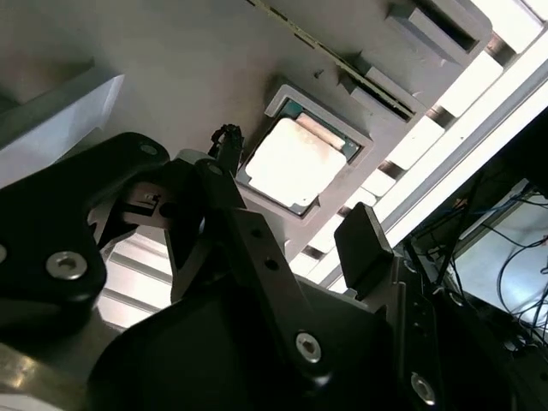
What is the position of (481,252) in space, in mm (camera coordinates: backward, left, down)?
(-1192, -740, 175)

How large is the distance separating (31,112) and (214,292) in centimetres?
9.3

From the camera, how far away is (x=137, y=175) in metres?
0.10

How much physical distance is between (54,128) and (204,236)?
7.5 centimetres

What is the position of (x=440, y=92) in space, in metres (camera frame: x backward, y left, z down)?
(-0.172, -0.086, -0.057)

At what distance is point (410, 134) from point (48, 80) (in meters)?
0.19

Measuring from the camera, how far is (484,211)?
38.77 inches

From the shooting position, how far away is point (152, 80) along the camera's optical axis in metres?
0.17

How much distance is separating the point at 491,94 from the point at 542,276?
4.802 feet

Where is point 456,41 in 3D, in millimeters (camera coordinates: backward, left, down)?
(-141, -77, -68)

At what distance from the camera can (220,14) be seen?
153 millimetres

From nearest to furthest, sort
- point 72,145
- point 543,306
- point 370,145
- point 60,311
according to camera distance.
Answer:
1. point 60,311
2. point 72,145
3. point 370,145
4. point 543,306

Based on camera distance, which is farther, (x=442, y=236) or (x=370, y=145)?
(x=442, y=236)

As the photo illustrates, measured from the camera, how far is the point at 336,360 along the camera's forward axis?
68mm

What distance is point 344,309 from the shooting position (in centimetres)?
8.9

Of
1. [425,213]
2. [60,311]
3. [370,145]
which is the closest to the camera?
[60,311]

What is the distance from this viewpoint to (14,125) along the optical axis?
0.10m

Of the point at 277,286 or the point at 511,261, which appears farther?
the point at 511,261

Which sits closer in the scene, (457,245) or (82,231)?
(82,231)

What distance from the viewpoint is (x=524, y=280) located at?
1287mm

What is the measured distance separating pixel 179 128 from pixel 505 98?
17.7 centimetres

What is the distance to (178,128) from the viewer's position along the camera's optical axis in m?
0.18

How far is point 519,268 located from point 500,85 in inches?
53.71
